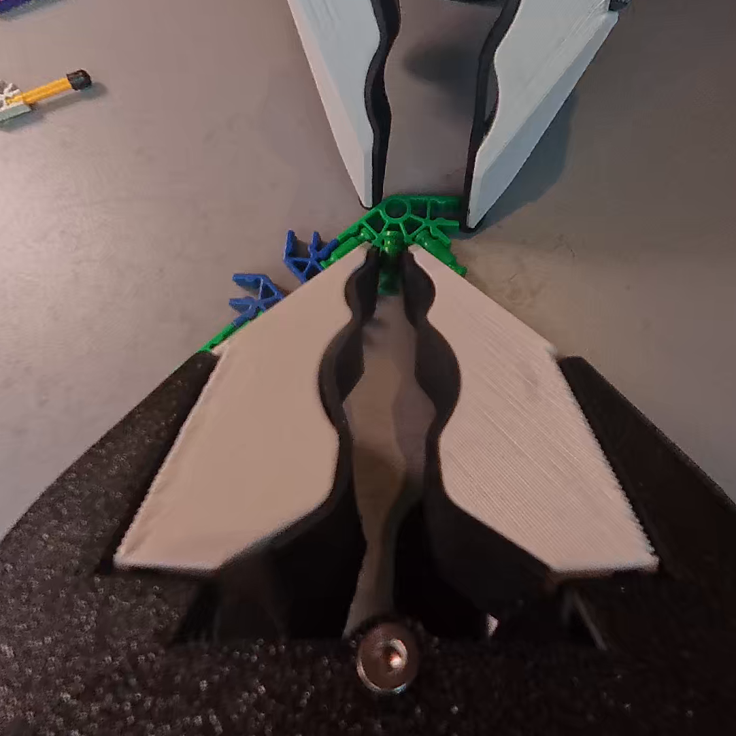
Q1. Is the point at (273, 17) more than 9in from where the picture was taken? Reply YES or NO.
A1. NO

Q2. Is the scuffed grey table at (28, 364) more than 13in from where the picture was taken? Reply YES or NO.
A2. NO

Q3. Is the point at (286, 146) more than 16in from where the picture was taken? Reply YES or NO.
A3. NO

